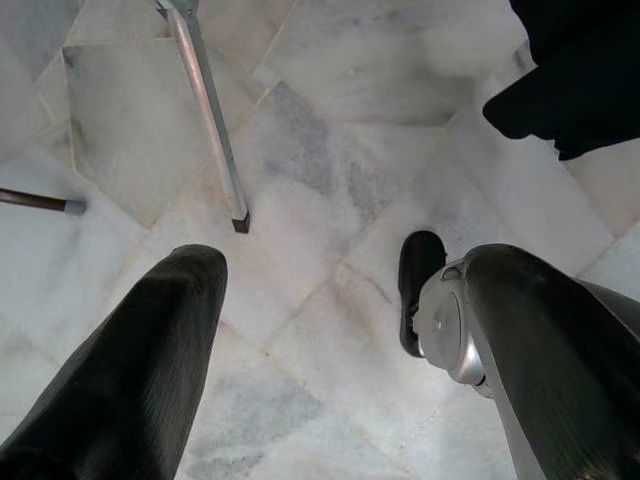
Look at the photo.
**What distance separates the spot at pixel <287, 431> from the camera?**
653 millimeters

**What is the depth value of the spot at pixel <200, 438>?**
665 millimeters

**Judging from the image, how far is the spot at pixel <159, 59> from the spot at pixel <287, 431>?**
636 millimeters

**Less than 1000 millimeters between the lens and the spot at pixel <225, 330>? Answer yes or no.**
Yes

